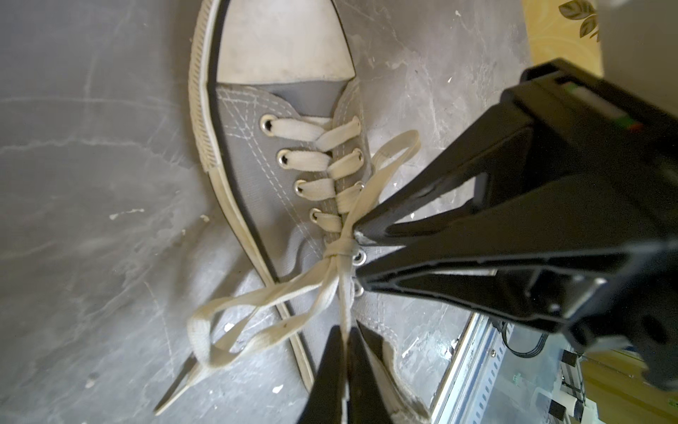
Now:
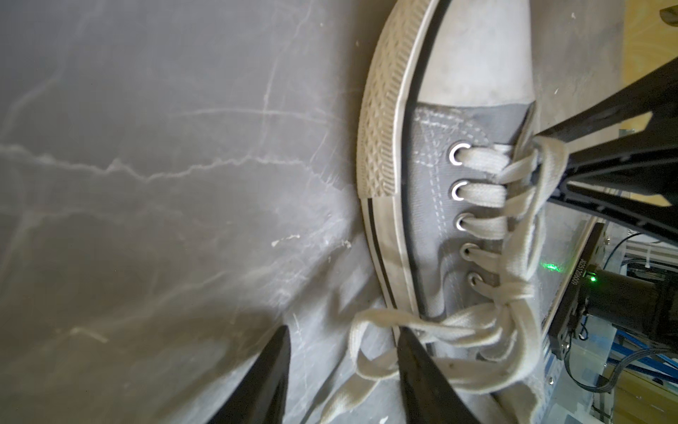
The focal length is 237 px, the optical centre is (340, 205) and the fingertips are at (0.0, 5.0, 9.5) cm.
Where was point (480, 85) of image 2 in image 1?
[269, 65]
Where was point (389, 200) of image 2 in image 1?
[216, 171]
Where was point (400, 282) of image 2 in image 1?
[250, 247]
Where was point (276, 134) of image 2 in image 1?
[103, 119]
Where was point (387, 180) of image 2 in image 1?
[209, 153]
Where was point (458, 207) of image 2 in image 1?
[291, 175]
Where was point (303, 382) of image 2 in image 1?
[166, 348]
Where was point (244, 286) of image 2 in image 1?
[81, 255]
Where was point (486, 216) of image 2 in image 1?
[312, 179]
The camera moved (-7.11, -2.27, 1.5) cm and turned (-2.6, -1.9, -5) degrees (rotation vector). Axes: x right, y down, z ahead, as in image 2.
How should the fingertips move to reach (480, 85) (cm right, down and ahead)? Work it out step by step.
Same point in image 1: (269, 65)
Lens distortion: small
Corrected for the turn = (269, 65) rotated by (2.6, 1.9, 5) degrees = (289, 46)
Disparity in x = 289 - 480 = -191 px
Pixels from centre = 289 - 340 = -51 px
Depth = (focal length * move right - pixels from centre * move ahead) / disparity = (237 * (-7.11) - (-51) * 1.5) / (-191) = (-1685.07 - (-76.5)) / (-191) = -1608.57 / (-191) = 8.4 cm
Right of the camera ~ 5.0 cm
Down from the camera ~ -4.0 cm
From the fingertips = (right, down, depth) - fingertips = (5.0, -4.0, 8.4) - (0.0, 5.0, 9.5) = (5.0, -9.0, -1.1) cm
Between the fingers? no
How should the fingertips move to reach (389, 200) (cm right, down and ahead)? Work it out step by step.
Same point in image 1: (216, 171)
Lens distortion: small
Corrected for the turn = (216, 171) rotated by (2.6, 1.9, 5) degrees = (229, 150)
Disparity in x = 229 - 389 = -160 px
Pixels from centre = 229 - 340 = -111 px
Depth = (focal length * move right - pixels from centre * move ahead) / disparity = (237 * (-7.11) - (-111) * 1.5) / (-160) = (-1685.07 - (-166.5)) / (-160) = -1518.57 / (-160) = 9.5 cm
Right of the camera = (x - centre x) * depth / focal length = (389 - 340) * 9.5 / 237 = 2.0 cm
Down from the camera = (y - centre y) * depth / focal length = (200 - 205) * 9.5 / 237 = -0.2 cm
From the fingertips = (right, down, depth) - fingertips = (2.0, -0.2, 9.5) - (0.0, 5.0, 9.5) = (2.0, -5.2, 0.0) cm
Between the fingers? no
